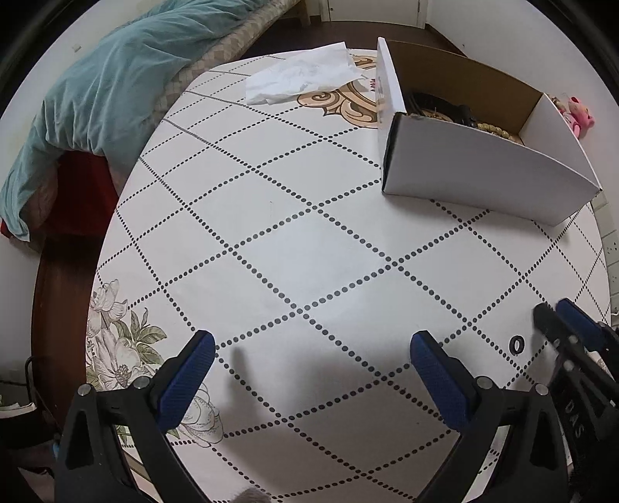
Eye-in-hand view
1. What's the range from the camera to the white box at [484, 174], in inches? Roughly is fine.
4 in.
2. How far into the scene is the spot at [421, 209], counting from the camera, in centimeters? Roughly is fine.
15 cm.
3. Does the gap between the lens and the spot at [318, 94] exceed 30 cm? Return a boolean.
False
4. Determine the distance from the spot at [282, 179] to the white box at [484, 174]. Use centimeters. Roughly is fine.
14 cm.
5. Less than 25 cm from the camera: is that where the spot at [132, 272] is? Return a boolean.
True
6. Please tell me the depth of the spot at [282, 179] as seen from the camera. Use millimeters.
166 mm.
